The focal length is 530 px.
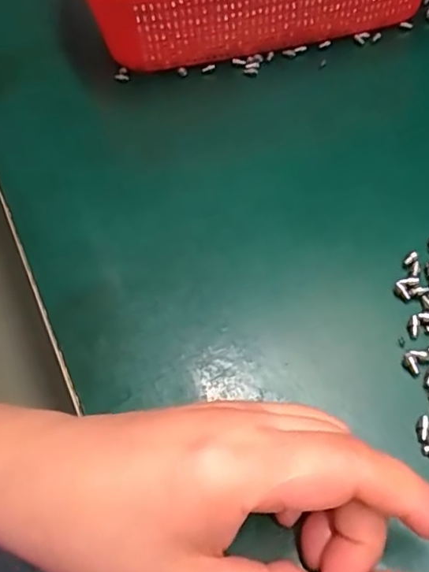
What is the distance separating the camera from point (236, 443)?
0.17 meters

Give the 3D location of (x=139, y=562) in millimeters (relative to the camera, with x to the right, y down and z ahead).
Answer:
(-22, 81, 166)

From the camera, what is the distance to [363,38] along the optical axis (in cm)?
38.8

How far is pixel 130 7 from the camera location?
0.33m

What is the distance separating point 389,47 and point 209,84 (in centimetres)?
14.4

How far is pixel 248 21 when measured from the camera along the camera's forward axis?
35.6cm

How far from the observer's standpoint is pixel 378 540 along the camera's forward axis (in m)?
0.18

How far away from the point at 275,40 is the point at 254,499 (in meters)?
0.33

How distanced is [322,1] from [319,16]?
1.3cm

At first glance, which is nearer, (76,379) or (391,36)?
(76,379)

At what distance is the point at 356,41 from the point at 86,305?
0.28m

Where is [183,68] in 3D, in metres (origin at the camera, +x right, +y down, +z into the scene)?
(-0.022, -0.158, 0.379)

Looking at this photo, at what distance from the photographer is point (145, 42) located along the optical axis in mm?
362

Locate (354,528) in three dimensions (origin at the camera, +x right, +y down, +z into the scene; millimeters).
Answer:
(47, 80, 180)

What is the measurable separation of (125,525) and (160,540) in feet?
0.04

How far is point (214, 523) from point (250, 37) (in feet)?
1.06

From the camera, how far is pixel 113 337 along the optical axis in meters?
0.27

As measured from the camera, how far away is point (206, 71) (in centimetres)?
38.0

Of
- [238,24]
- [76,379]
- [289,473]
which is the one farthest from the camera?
[238,24]

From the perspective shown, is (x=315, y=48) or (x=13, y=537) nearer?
(x=13, y=537)

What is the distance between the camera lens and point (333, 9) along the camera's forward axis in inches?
14.21

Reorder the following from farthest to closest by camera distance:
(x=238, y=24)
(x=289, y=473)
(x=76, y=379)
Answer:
(x=238, y=24)
(x=76, y=379)
(x=289, y=473)

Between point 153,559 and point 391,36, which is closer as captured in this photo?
point 153,559
